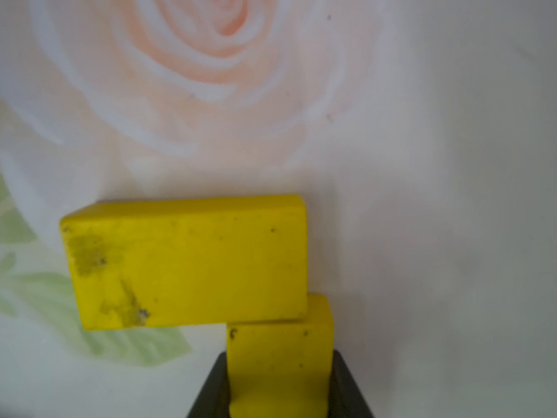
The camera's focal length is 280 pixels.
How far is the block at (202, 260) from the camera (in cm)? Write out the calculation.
Physical size ≈ 6.0 cm
Edge pixels: (70, 268), (306, 255)
Size in pixels = √((306 - 70)² + (268 - 255)²) = 236 px
Depth = focal length × physical size / size in pixels = 280 × 6.0 / 236 = 7.1 cm
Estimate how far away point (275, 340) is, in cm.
7.8
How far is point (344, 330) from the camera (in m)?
0.099
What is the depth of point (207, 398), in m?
0.072
